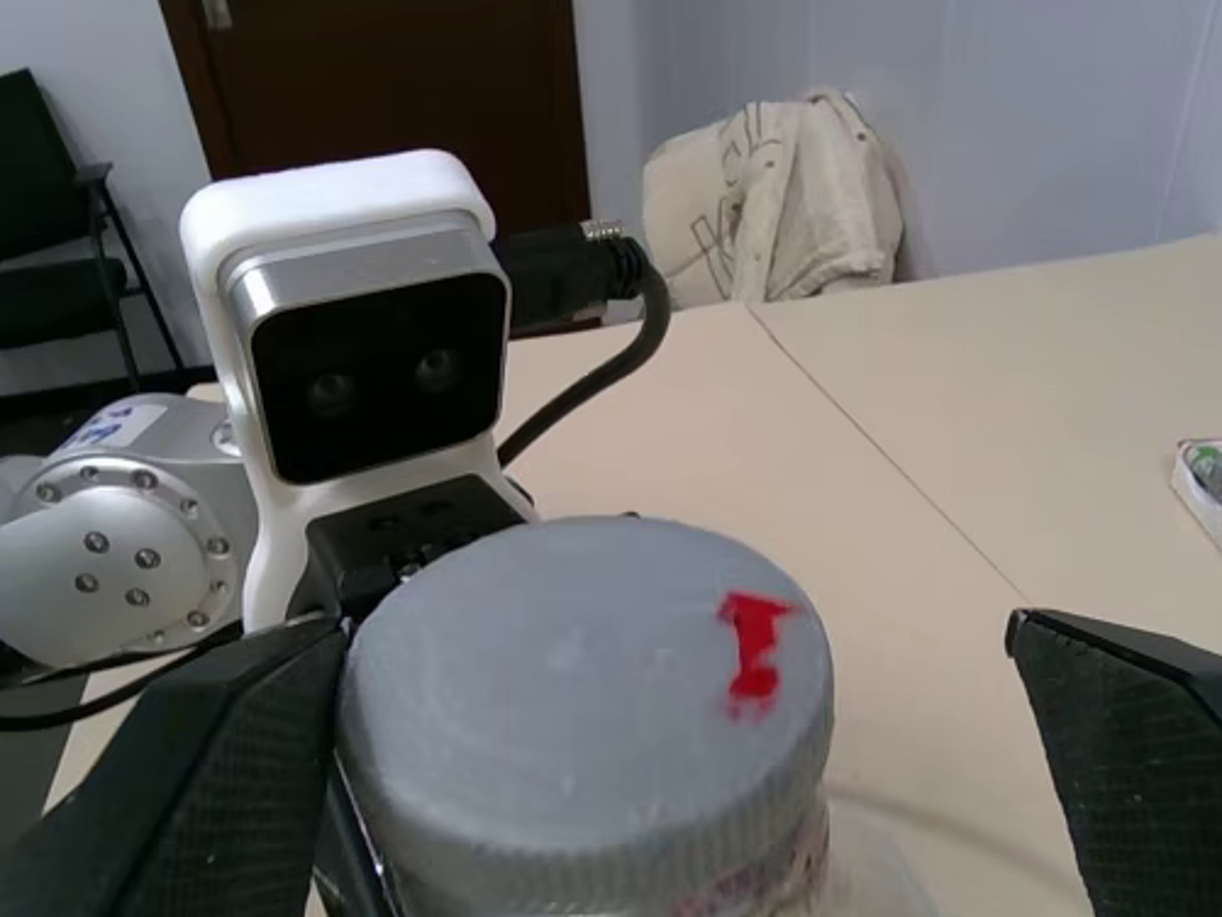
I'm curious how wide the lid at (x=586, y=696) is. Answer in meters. Roughly 0.048 meters
